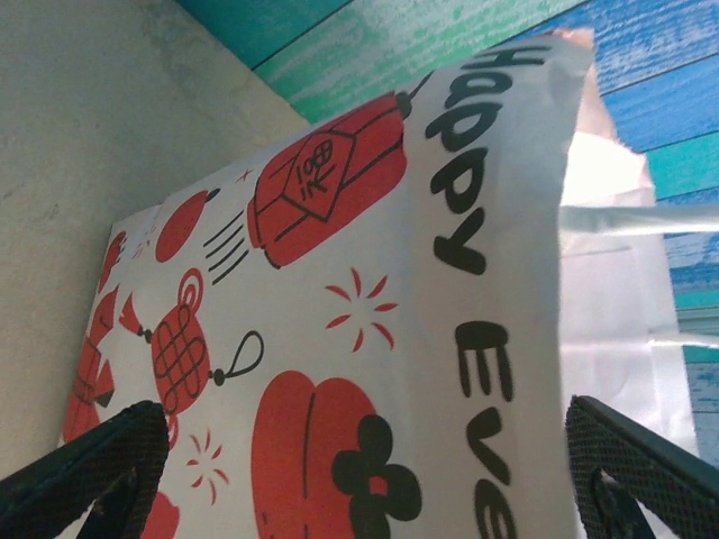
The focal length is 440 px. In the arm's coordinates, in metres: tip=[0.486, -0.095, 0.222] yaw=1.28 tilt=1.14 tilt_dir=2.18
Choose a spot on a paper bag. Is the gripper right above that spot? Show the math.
Paper bag: at (371, 337)
Going straight down, the gripper lands at: (27, 420)
Gap right in the image ≈ 0.005 m
Gap up in the image ≈ 0.019 m
Image right, in the arm's axes = (cos(yaw), sin(yaw)) = (cos(1.28), sin(1.28)) = (0.287, 0.958)
Image up, in the arm's axes = (-sin(yaw), cos(yaw)) = (-0.958, 0.287)
Move = gap right × image right + gap up × image up = 0.005 × (0.287, 0.958) + 0.019 × (-0.958, 0.287) = (-0.017, 0.010) m
Target = tip + move = (0.486, -0.095) + (-0.017, 0.010) = (0.469, -0.085) m
Distance to move = √((-0.017)² + 0.010²) = 0.01972 m
Lined up (within 0.02 m)? 0.01972 < 0.02, so yes
